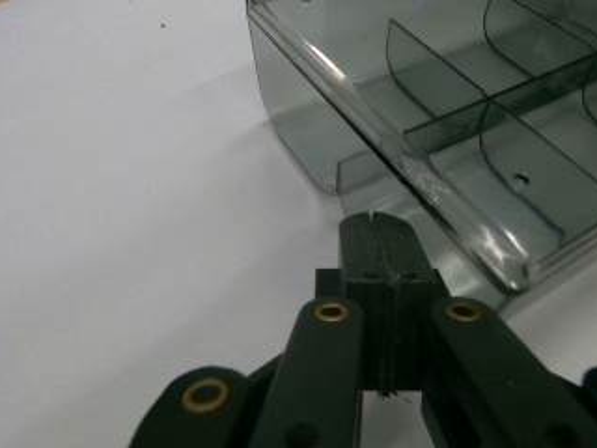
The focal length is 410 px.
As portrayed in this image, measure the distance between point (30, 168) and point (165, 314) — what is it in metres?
0.09

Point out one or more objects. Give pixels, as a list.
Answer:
- smoky clear divided box (532, 120)

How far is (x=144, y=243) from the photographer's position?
0.449 ft

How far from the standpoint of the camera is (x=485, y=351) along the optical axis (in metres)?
0.06

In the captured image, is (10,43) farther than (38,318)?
Yes

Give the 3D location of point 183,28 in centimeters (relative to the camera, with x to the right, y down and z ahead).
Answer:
(-6.0, -10.2, 21.5)

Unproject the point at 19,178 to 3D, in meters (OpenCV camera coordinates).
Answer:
(-0.103, -0.017, 0.157)

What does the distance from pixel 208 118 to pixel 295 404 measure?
0.468ft

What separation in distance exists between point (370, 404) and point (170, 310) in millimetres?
64

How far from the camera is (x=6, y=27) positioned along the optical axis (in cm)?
22.0

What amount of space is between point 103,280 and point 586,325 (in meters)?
0.15

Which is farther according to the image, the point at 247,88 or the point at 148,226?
the point at 247,88

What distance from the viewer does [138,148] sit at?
0.16 m

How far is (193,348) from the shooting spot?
11.5 cm

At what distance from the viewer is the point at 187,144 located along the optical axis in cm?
16.4

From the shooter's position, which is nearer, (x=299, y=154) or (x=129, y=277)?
(x=129, y=277)

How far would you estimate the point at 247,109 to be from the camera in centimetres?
17.4

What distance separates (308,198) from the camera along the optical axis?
14.4cm
